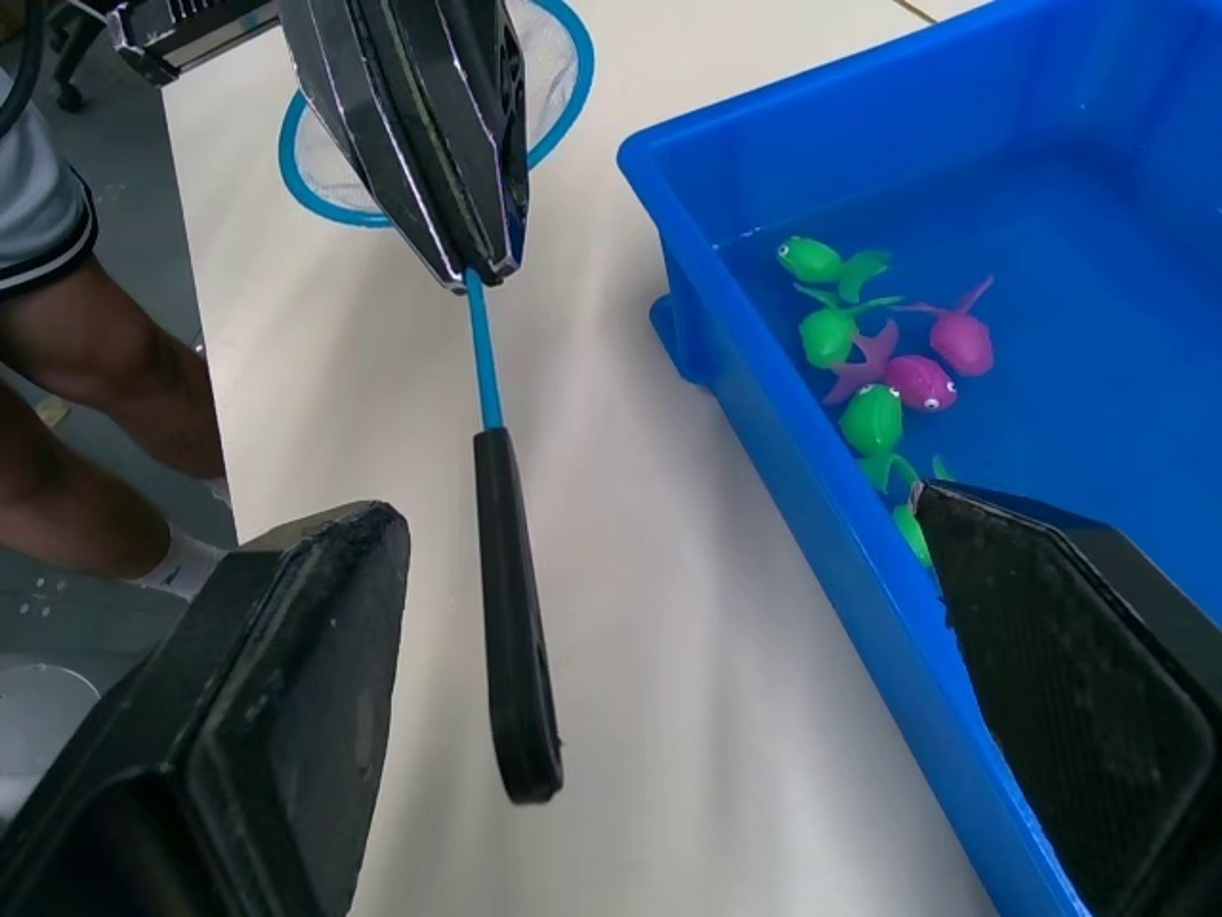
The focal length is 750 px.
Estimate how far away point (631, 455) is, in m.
0.27
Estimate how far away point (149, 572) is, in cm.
83.5
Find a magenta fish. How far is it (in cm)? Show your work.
Position in the image: (923, 383)
Edges: (897, 358), (944, 408)
Apparent size = √((944 − 897)² + (408 − 358)²) = 69 px
Actual size ≈ 2.1 cm
Depth = focal length × actual size ÷ apparent size = 750 × 2.1 ÷ 69 = 22.8 cm
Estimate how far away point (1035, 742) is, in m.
0.07
